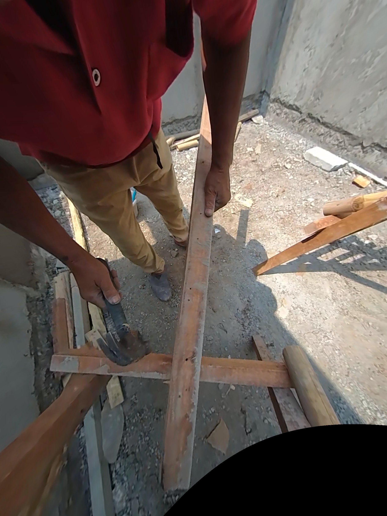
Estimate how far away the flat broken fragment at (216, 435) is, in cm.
74.4
